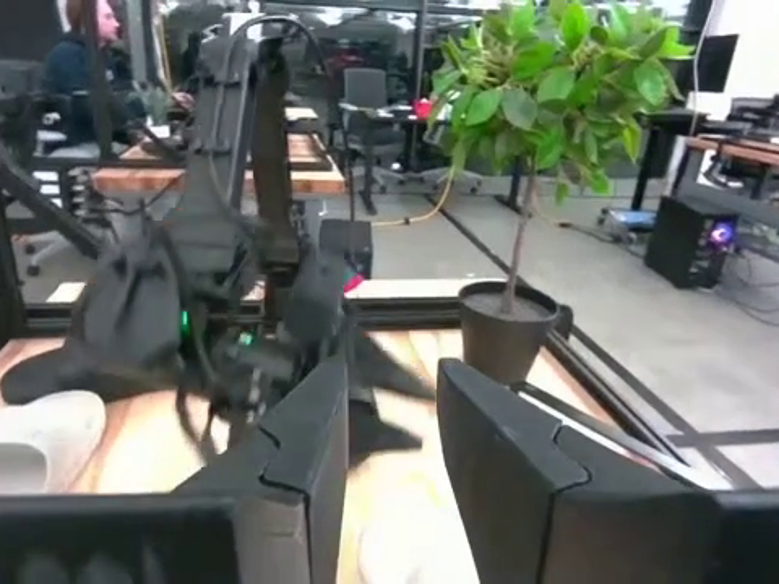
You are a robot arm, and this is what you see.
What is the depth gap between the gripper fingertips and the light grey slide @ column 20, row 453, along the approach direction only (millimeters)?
The light grey slide @ column 20, row 453 is 256 millimeters ahead.

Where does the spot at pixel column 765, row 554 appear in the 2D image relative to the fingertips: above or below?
In the 2D image, the spot at pixel column 765, row 554 is below the fingertips.

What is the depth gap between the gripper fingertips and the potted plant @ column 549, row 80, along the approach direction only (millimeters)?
The potted plant @ column 549, row 80 is 392 millimeters ahead.

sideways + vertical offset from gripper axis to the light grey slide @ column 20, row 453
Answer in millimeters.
In the gripper's frame, pointing the fingers straight at the light grey slide @ column 20, row 453 calls for a shift of 283 millimeters left and 221 millimeters down.

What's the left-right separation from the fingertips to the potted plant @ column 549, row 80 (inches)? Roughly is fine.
Should be 6 inches right.

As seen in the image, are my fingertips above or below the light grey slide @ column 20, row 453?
The fingertips appear above the light grey slide @ column 20, row 453 in the image.

